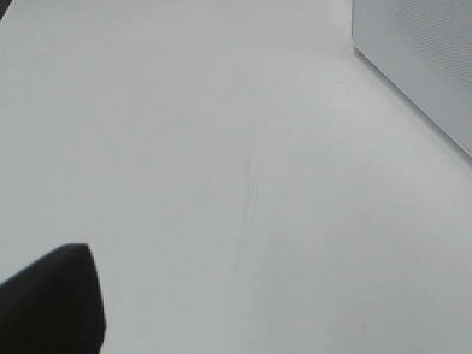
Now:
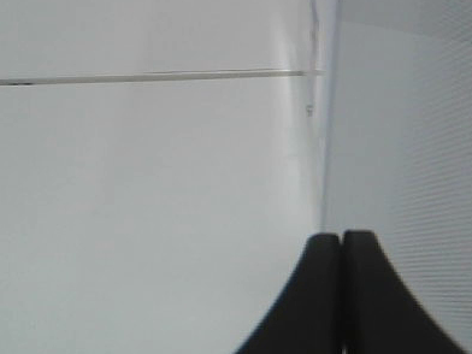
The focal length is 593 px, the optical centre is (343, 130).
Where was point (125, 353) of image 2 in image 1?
[239, 75]
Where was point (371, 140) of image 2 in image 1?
out of view
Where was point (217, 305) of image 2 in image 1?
[289, 57]
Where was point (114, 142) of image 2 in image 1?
out of view
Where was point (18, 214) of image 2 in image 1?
[166, 4]
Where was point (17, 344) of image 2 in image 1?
[179, 67]
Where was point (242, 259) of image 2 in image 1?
[304, 35]
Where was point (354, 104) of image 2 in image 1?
out of view
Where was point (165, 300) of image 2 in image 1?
[259, 52]
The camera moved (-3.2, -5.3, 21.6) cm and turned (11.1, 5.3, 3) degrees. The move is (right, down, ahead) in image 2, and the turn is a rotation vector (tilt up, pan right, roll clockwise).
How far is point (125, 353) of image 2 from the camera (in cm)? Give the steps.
In image 1: (239, 75)
Lens distortion: small
Corrected for the turn = (239, 75) rotated by (-11.1, -5.3, -3) degrees = (181, 197)
Parallax in y = 197 − 353 = -156 px
Pixels from centre = 197 − 130 = 67 px
Depth = (focal length × move down − pixels from centre × move ahead) / parallax = (593 × (-5.3) − 67 × 21.6) / (-156) = (-3142.9 − 1447.2) / (-156) = -4590.1 / (-156) = 29.4 cm
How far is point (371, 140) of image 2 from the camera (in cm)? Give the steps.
In image 1: out of view, so can't triangulate
Depth ≈ 24.4 cm
